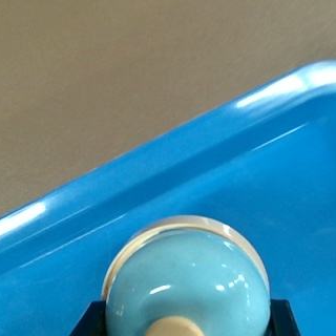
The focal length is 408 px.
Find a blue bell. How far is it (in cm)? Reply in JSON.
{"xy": [186, 320], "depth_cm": 12.5}
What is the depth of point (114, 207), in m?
0.185
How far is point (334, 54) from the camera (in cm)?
20.6
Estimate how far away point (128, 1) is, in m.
0.202
